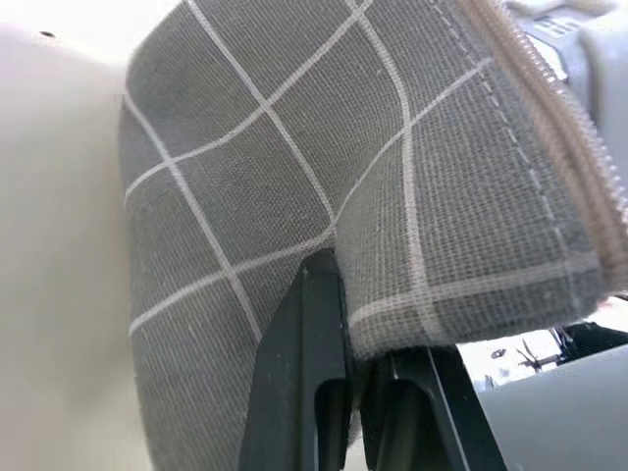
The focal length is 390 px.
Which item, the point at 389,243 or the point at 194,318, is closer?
the point at 389,243

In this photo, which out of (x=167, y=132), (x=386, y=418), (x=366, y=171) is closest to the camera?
(x=386, y=418)

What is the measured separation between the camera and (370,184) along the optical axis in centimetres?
7.4

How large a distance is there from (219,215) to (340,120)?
0.039 meters

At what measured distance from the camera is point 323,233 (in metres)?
0.094

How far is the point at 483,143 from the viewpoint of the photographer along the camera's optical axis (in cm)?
6.2

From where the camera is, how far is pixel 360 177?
0.087 metres

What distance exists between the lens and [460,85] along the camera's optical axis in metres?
0.069

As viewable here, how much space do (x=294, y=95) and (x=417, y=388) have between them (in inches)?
3.01

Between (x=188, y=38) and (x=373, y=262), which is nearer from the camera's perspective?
(x=373, y=262)

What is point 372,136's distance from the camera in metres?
0.086

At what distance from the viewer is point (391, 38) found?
0.275 ft

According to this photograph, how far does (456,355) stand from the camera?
60 millimetres

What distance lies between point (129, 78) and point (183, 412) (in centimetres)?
10.1

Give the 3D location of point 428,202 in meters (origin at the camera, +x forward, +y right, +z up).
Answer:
(0.061, 0.018, 0.005)

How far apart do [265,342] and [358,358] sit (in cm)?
1.5

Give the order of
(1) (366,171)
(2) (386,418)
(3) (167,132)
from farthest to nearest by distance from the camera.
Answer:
(3) (167,132)
(1) (366,171)
(2) (386,418)

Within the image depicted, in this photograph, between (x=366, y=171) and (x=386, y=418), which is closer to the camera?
(x=386, y=418)

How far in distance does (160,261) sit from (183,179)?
25 millimetres

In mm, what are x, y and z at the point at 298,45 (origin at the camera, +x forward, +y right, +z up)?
(98, -4, 49)

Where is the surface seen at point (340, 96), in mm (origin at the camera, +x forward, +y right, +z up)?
(93, 6, 33)

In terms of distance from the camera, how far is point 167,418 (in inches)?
3.20
